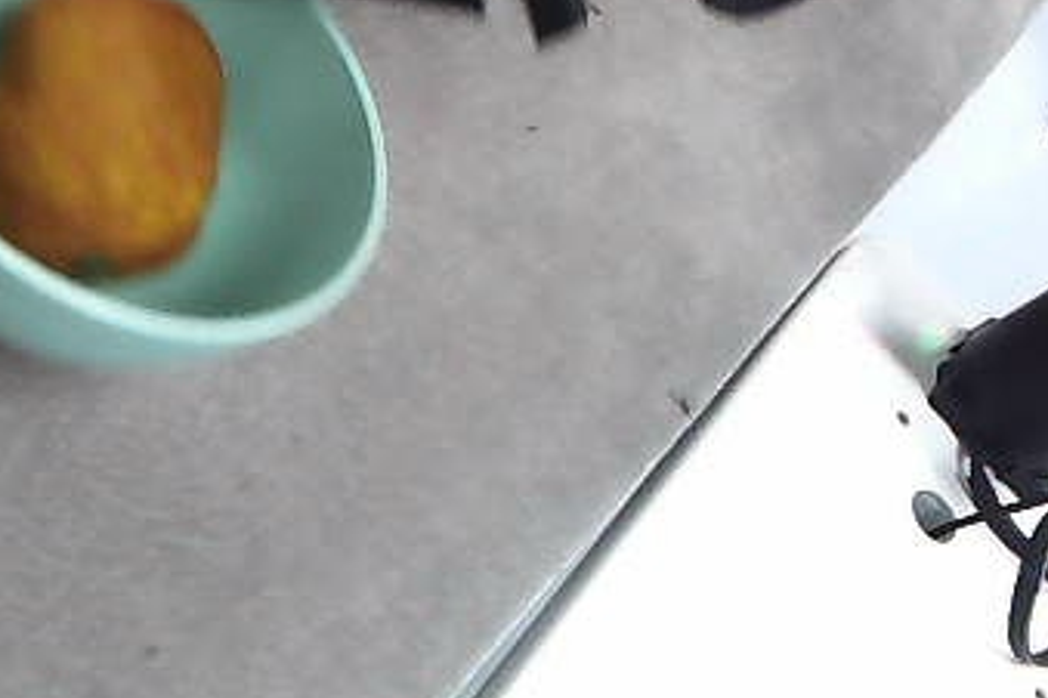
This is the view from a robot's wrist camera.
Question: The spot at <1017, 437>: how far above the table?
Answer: Its height is 2.8 cm.

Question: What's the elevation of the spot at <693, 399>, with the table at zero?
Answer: It's 0.0 cm up.

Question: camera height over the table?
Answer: The camera is at 30.9 cm.

